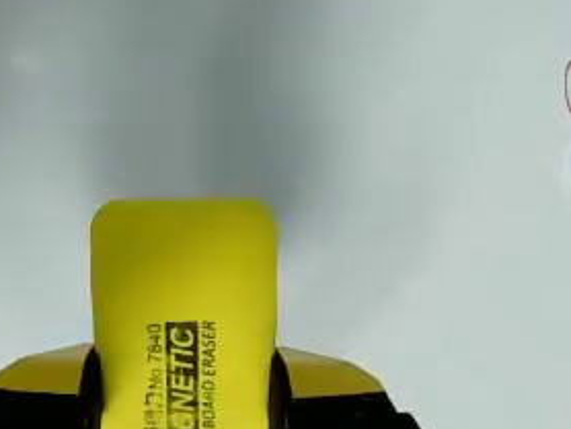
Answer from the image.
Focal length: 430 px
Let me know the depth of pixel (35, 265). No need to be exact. 7 in
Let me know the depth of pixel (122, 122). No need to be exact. 7 in
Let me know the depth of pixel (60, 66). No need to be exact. 7 in
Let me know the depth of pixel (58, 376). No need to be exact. 3 in
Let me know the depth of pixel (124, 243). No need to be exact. 4 in
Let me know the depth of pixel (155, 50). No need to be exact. 7 in
